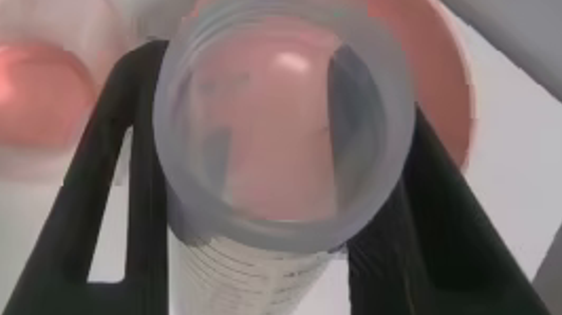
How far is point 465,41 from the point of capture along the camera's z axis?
0.443 meters

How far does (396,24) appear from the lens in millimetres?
361

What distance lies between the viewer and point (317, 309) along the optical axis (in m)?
0.381

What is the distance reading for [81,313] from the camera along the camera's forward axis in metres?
0.074

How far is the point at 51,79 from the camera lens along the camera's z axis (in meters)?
0.344

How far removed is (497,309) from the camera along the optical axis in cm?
8.1
